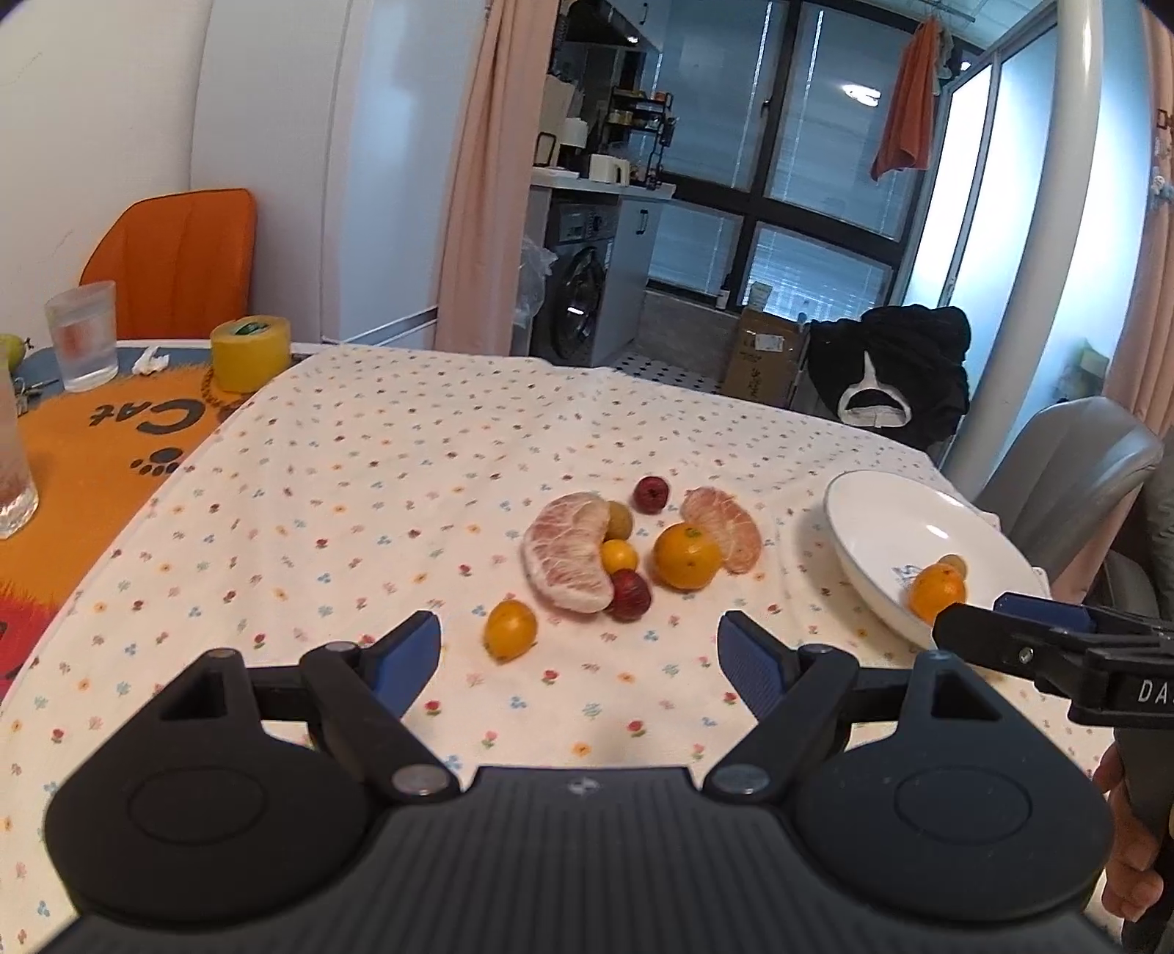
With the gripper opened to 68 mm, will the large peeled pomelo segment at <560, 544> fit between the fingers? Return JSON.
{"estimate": true}
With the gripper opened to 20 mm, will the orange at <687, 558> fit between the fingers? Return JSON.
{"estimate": false}
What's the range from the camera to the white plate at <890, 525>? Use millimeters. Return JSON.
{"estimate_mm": 385}
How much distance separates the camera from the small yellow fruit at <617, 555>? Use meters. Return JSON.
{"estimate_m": 0.293}
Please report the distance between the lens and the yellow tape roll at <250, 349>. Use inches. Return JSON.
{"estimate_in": 15.8}
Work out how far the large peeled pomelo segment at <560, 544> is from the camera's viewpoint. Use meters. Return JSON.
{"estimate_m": 0.292}
